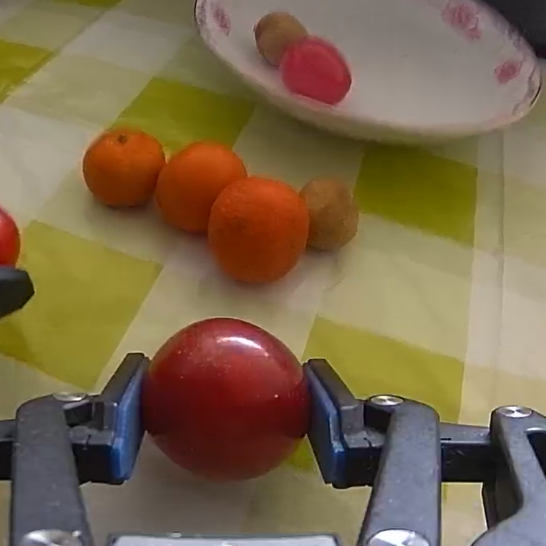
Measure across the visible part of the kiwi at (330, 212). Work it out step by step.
Real span ~ 2.6 cm
Edge pixels: (326, 179), (335, 250)
Span in pixels = sqrt((335 - 326)**2 + (250 - 179)**2) = 72 px
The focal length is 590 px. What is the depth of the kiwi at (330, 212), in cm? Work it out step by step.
Distance from the camera = focal length * real span / span in pixels = 590 * 2.6 / 72 = 21.3 cm
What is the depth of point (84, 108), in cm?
27.1
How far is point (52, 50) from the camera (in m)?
0.306
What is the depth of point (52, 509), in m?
0.063
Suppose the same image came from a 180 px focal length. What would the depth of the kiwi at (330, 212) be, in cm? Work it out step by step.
Distance from the camera = focal length * real span / span in pixels = 180 * 2.6 / 72 = 6.5 cm
